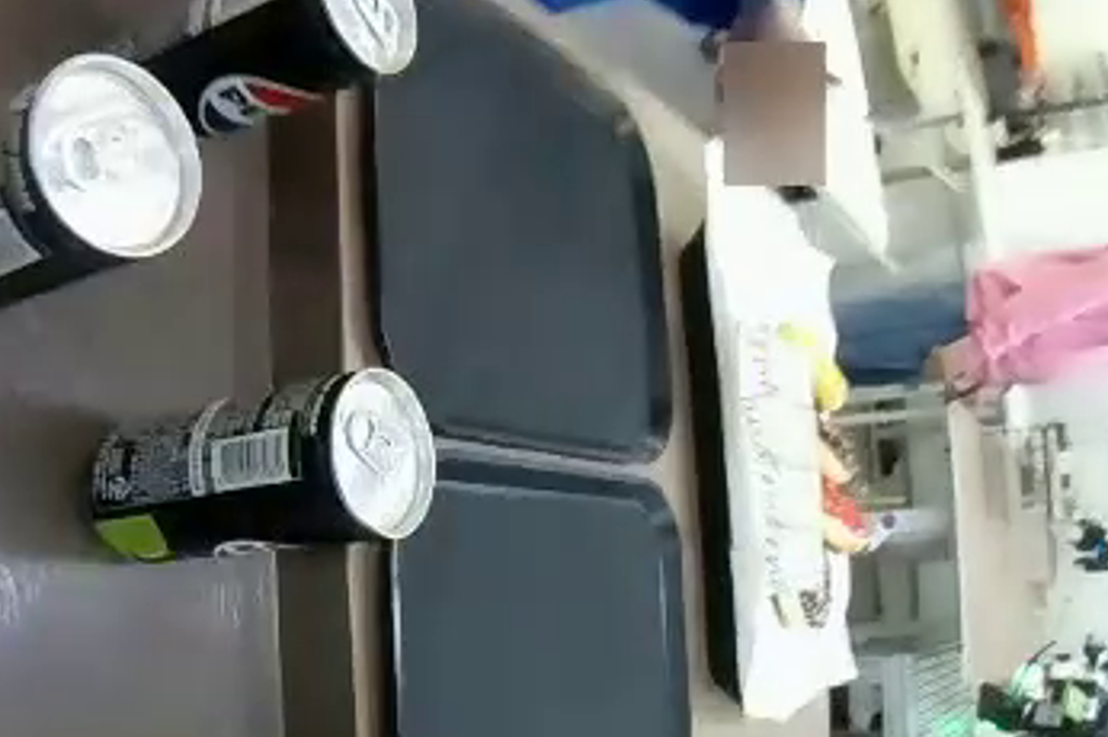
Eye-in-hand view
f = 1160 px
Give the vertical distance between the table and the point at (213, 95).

6.2 centimetres.

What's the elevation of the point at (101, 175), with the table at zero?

12.0 centimetres.

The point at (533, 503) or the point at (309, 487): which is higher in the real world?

The point at (309, 487).

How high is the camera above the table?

33.1 centimetres.

